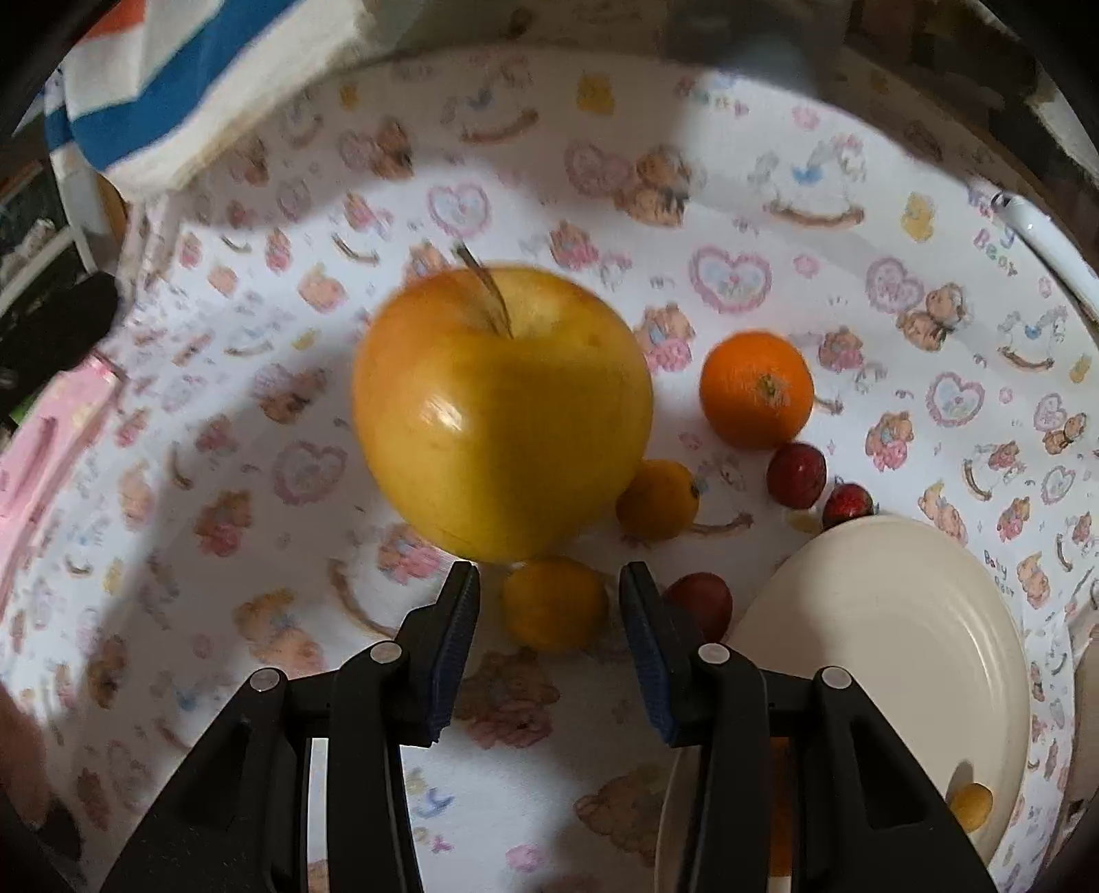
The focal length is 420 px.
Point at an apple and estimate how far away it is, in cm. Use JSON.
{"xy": [502, 418], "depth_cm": 8.8}
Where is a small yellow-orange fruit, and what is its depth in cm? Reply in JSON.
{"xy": [556, 604], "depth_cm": 10.6}
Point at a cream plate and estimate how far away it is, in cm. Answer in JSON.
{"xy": [887, 631], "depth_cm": 11.3}
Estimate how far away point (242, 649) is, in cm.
10.8
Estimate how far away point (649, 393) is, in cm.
11.1
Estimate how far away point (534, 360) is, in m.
0.09
